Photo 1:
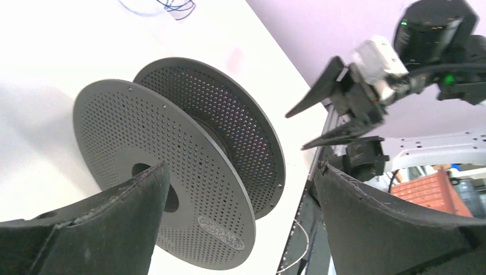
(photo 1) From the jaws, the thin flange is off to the left as seen in the photo.
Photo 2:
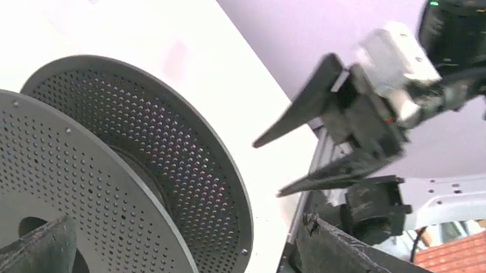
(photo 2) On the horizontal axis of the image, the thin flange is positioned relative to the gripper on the left.
